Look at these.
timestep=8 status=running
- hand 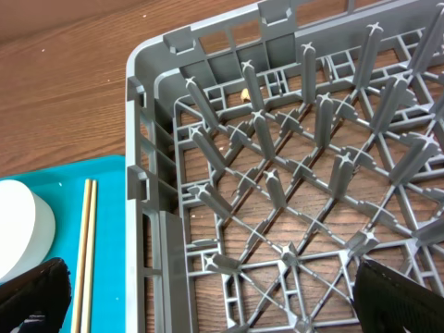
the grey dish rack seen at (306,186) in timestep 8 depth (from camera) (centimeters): 30.2
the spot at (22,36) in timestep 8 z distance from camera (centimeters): 54.6
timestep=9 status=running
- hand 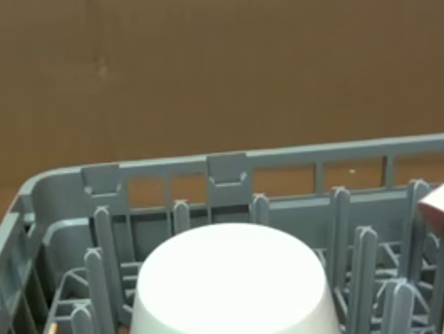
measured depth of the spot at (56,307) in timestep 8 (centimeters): 8.6
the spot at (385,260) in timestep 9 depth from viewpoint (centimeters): 43.6
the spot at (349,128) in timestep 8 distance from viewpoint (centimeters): 30.9
